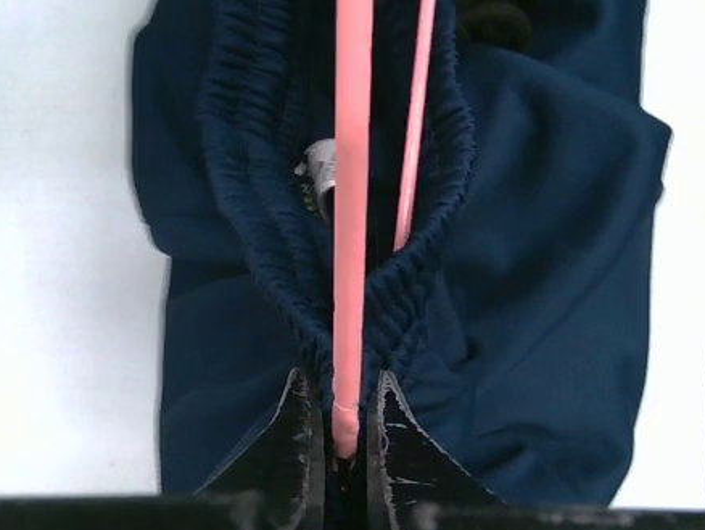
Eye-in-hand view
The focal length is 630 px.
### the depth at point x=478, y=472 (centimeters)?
Somewhere near 22.1 centimeters.

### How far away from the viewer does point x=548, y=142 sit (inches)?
It's about 8.6 inches away.

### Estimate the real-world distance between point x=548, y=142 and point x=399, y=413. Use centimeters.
Straight line: 13.9 centimeters.

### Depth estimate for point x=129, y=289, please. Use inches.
I'd estimate 11.0 inches.

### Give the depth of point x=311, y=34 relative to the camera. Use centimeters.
19.7 centimeters, roughly.

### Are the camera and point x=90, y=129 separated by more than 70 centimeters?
Nope.

